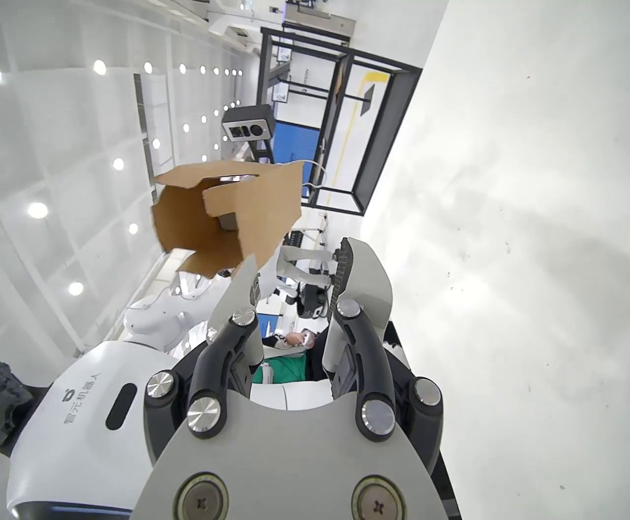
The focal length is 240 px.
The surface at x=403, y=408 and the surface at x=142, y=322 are 0.610 m apart.
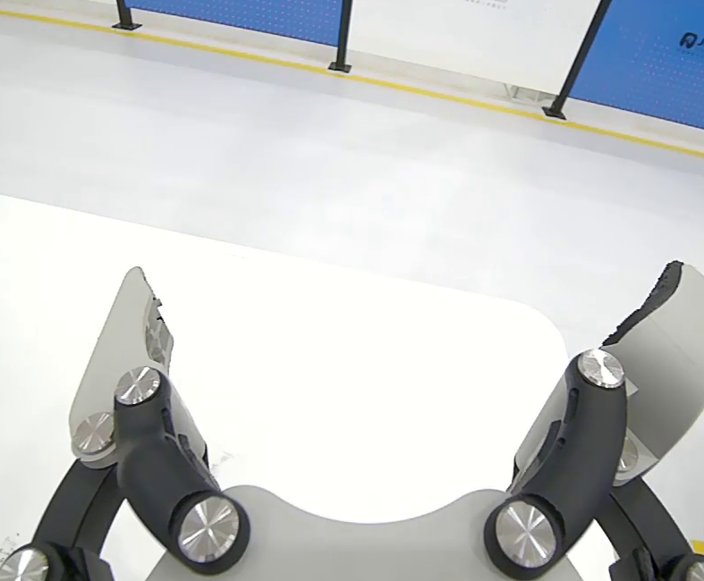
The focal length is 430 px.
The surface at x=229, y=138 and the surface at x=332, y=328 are 1.657 m apart.
